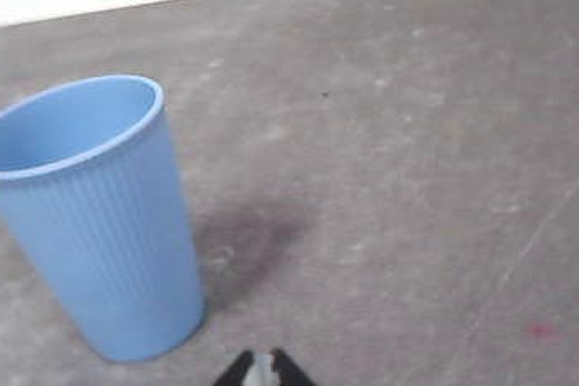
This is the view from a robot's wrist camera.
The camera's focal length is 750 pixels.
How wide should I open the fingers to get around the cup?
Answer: 6.6 cm
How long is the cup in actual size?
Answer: 12.0 cm
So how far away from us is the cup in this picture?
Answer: 26.3 cm
